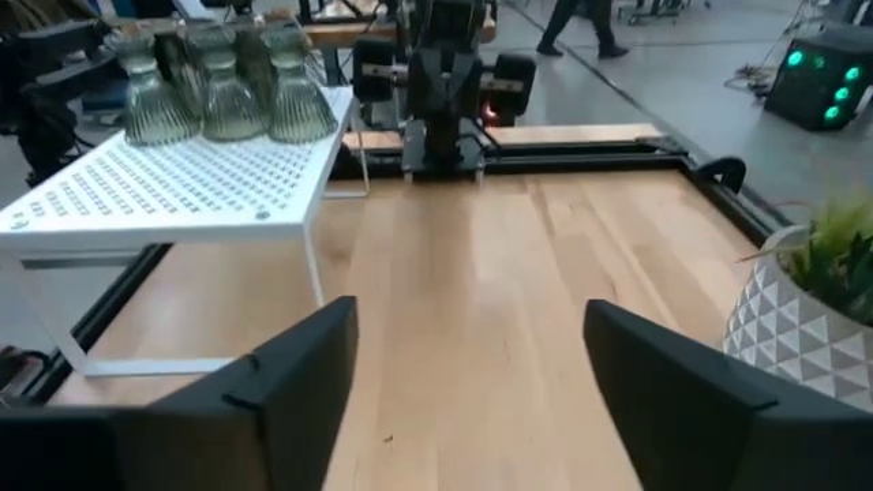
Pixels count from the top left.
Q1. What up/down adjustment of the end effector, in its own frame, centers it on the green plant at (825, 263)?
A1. Down 5.2 centimeters

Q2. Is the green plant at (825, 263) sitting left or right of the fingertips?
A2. Right

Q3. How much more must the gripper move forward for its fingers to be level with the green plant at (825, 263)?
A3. 15.6 centimeters

